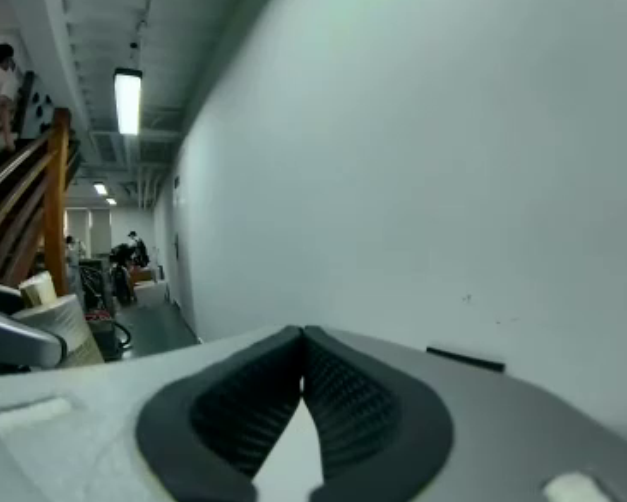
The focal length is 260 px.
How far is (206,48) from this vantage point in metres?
1.507

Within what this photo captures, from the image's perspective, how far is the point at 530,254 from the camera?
1.114ft

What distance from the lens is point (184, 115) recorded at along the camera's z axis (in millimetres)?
2451

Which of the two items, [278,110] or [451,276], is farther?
[278,110]

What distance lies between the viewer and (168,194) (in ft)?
11.477

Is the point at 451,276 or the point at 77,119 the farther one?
the point at 77,119

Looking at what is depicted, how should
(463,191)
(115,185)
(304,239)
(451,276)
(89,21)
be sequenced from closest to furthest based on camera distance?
(463,191) → (451,276) → (304,239) → (89,21) → (115,185)

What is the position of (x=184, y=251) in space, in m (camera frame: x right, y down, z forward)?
(-1.406, 0.035, 2.665)

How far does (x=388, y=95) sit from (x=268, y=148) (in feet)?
1.891

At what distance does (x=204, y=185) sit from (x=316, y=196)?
132.3cm

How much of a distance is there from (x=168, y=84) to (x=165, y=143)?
1.335 meters

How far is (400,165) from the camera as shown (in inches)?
19.92

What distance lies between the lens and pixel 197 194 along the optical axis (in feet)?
6.387

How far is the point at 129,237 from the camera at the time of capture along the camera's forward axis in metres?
4.361

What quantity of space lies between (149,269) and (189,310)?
311.8 cm

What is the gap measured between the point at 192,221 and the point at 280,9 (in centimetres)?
185.9

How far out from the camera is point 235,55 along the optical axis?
1166 mm

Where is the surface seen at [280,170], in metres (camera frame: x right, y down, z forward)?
(-0.121, -0.288, 0.893)

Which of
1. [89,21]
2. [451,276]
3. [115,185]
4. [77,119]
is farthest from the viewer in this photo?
[115,185]

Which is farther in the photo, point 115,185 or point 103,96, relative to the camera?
point 115,185

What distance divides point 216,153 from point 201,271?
102.0 centimetres

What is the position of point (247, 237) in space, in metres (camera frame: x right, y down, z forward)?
(-0.306, -0.059, 1.183)

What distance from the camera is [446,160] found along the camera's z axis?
425mm
